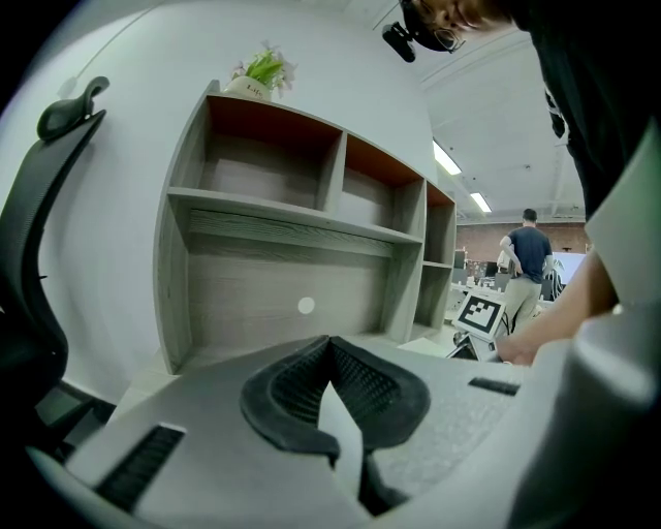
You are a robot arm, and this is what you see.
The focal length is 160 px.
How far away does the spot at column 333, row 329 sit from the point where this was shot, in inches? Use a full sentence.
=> From the lens, the spot at column 333, row 329 is about 18.8 in away.
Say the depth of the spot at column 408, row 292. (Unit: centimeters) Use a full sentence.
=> The spot at column 408, row 292 is at a depth of 47.0 cm.
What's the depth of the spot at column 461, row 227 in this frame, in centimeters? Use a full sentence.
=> From the lens, the spot at column 461, row 227 is about 437.1 cm away.
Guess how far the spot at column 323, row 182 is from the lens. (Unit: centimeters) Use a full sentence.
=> The distance from the camera to the spot at column 323, row 182 is 36.6 cm.
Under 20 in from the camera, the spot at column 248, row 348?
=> Yes.
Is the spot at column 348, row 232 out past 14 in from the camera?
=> Yes.
